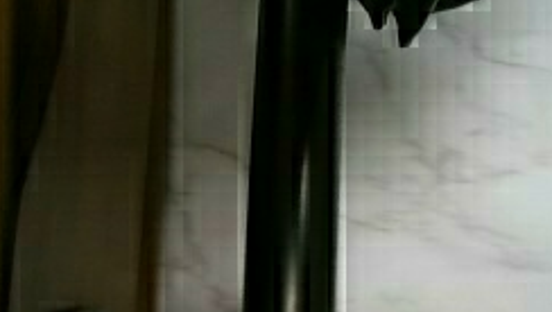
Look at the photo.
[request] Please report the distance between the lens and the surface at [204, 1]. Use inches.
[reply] 9.8 inches.
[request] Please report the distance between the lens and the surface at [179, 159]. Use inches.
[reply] 9.5 inches.
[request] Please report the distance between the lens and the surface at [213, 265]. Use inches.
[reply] 9.3 inches.
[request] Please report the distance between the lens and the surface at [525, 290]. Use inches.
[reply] 9.2 inches.
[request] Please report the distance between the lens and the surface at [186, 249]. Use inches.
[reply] 9.3 inches.
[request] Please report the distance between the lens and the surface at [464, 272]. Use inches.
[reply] 9.3 inches.
